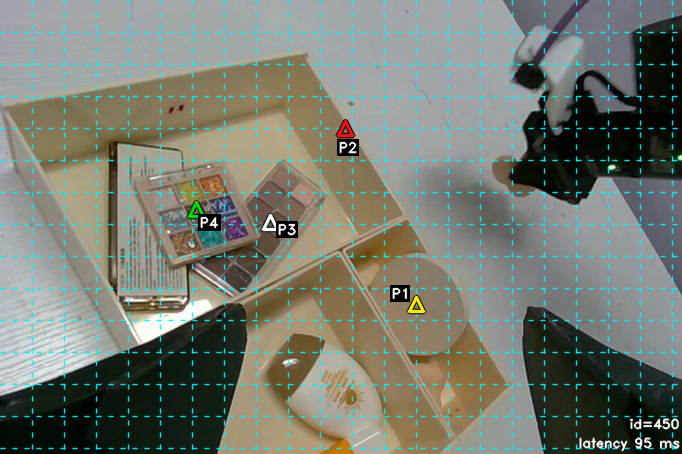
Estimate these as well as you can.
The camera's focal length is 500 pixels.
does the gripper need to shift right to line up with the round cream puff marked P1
yes

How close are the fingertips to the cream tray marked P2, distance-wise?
30.9 centimetres

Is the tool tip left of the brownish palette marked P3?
no

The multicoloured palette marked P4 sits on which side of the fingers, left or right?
left

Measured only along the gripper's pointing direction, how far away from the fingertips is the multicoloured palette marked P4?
18.7 centimetres

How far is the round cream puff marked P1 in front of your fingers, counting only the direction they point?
15.5 centimetres

